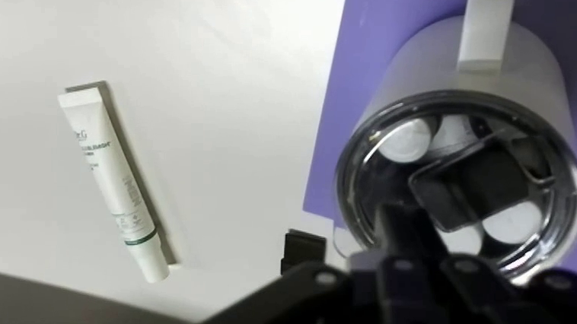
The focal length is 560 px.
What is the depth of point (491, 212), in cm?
19.6
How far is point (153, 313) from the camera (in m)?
0.453
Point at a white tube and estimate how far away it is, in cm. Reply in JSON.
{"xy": [82, 103], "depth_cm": 35.0}
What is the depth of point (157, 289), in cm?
43.6
